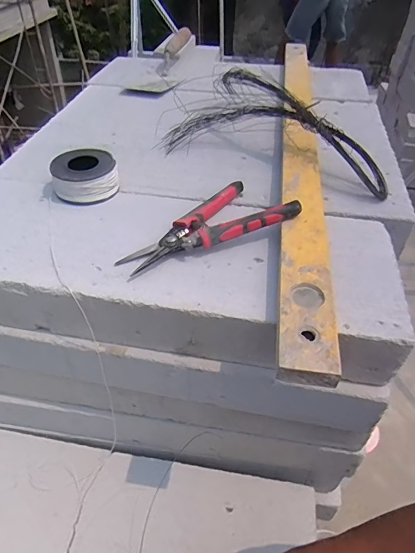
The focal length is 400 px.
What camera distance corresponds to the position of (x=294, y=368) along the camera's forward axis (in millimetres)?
321

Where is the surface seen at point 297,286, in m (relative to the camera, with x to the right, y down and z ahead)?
(0.087, 0.009, 0.392)

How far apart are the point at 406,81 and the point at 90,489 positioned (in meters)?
2.631

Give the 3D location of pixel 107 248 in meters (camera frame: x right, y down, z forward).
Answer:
(-0.116, -0.032, 0.463)

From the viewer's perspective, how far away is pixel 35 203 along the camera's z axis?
53.1cm

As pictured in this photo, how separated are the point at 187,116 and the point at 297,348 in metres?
0.464

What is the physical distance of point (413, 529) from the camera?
0.310 m

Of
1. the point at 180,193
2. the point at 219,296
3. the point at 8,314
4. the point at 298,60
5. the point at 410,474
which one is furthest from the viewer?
the point at 410,474

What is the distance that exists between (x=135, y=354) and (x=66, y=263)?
12.6cm

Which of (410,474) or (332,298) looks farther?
(410,474)

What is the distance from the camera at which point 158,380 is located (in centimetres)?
46.4

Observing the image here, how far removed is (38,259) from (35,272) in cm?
2.1

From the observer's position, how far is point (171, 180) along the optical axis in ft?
1.905

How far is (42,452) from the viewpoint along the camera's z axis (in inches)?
22.98

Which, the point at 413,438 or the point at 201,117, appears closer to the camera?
the point at 201,117

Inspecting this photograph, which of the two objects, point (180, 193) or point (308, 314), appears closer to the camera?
point (308, 314)

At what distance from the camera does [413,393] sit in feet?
4.895

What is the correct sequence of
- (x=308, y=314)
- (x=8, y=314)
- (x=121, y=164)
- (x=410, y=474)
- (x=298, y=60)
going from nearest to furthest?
(x=308, y=314)
(x=8, y=314)
(x=121, y=164)
(x=298, y=60)
(x=410, y=474)

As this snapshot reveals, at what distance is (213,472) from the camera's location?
22.45 inches

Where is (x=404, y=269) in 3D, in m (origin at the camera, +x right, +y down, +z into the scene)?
(1.021, -0.038, 2.089)

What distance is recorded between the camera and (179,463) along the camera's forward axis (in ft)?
1.913

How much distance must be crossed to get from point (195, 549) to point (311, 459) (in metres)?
0.188

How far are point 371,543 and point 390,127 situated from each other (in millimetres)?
2631
